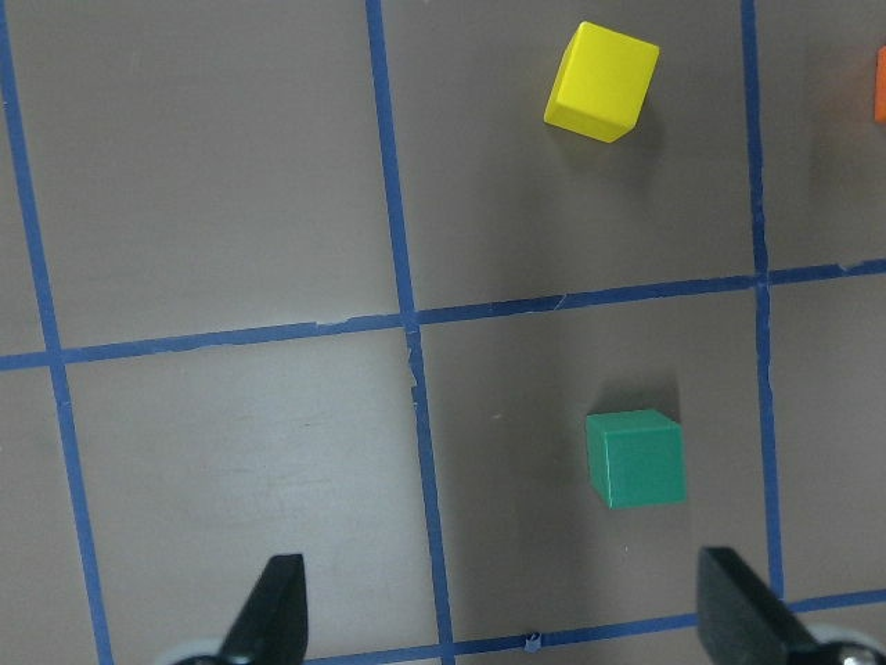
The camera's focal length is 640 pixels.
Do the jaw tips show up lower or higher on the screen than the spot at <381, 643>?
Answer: Higher.
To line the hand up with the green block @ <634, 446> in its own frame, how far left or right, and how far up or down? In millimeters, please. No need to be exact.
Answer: 101 mm to the right, 38 mm down.
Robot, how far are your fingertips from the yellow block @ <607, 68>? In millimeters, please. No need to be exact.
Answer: 312 mm.
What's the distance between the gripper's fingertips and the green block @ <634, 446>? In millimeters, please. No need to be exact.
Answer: 257 mm.
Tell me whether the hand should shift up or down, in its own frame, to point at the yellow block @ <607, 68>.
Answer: Up.
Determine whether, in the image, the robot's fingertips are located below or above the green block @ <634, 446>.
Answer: Below.
